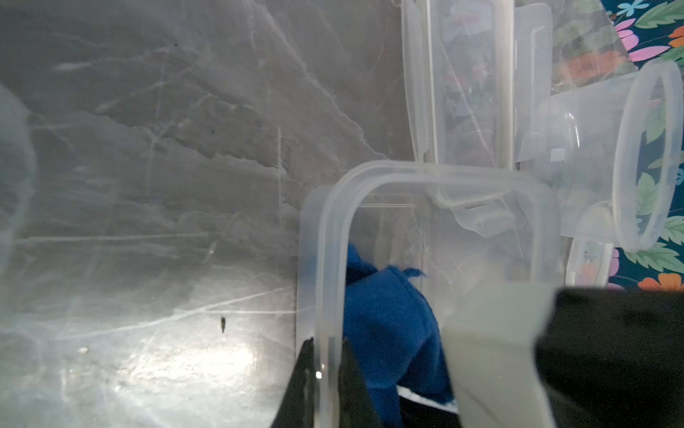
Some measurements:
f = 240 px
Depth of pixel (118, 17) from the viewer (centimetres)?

About 10 centimetres.

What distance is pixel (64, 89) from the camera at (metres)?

About 0.09 metres.

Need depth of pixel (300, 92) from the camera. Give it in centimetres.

About 13 centimetres.

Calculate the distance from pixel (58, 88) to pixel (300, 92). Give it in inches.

About 4 inches.

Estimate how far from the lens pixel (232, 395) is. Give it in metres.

About 0.13 metres.

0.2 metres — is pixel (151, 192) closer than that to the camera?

Yes.

